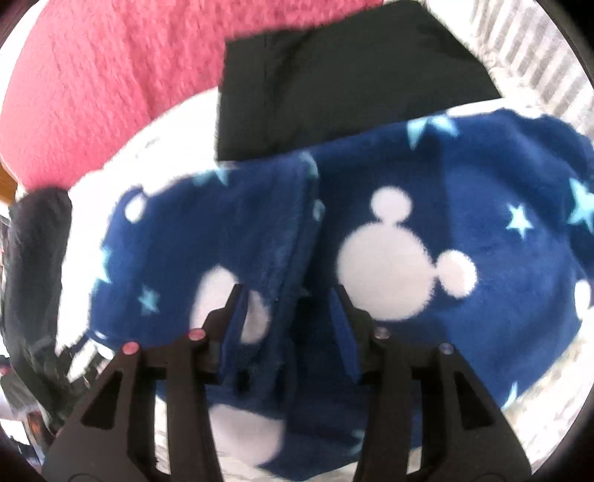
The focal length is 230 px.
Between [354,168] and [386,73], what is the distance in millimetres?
113

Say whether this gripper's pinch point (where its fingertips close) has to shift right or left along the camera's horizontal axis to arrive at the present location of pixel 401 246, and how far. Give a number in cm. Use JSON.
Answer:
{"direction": "right", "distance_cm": 6.9}

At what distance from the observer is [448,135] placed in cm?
12.1

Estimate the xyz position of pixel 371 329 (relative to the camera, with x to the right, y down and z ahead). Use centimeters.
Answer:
(3.4, 3.8, 8.5)

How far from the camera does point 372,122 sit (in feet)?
0.524

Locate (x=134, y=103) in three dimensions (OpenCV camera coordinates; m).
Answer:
(-0.282, -0.244, 0.290)

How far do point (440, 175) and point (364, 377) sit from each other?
137 millimetres

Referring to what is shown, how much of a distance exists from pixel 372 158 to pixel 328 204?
48 mm

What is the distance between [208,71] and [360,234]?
1.184 feet

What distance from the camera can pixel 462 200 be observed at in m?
0.118

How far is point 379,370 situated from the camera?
6.5cm

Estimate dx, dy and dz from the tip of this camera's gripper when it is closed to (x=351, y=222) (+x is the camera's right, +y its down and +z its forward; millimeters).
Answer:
(40, -46, 18)

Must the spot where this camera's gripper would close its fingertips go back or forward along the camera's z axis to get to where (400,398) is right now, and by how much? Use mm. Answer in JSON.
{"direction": "back", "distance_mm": 81}

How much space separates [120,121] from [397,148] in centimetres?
46.6

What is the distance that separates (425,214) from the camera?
129 millimetres

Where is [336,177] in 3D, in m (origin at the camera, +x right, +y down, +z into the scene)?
(0.034, -0.044, 0.161)

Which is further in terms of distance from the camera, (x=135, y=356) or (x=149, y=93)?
(x=149, y=93)

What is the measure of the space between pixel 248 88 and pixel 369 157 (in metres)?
0.159

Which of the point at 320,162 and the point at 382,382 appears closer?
the point at 382,382

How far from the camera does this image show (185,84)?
11.68 inches

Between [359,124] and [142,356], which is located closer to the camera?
[142,356]

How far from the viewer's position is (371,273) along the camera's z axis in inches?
5.19

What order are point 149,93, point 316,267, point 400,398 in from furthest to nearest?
point 149,93 > point 316,267 > point 400,398

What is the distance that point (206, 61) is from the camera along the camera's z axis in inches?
10.80

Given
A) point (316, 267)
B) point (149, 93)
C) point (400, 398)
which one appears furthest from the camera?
point (149, 93)

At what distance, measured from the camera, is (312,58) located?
0.641 feet

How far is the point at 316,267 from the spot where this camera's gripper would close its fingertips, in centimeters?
2.9
